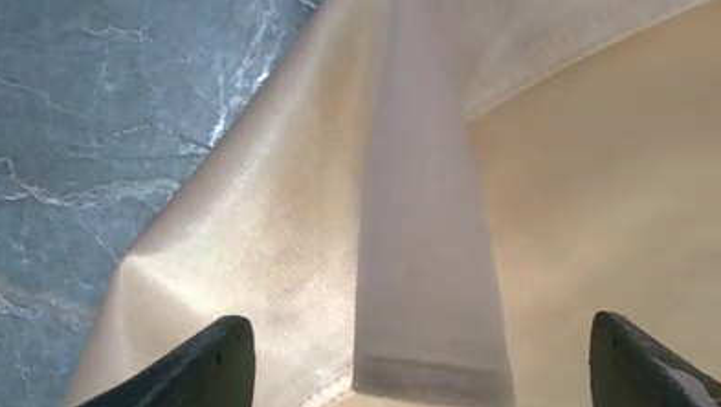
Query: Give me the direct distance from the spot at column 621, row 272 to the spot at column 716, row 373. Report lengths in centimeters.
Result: Around 4.1 centimeters
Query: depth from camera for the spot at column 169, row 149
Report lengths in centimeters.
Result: Around 19.6 centimeters
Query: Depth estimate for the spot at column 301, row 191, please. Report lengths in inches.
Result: Around 7.4 inches
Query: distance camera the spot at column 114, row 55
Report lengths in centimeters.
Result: Around 19.0 centimeters
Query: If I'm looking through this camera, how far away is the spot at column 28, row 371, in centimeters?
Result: Around 21.8 centimeters
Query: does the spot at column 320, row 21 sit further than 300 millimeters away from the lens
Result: Nope
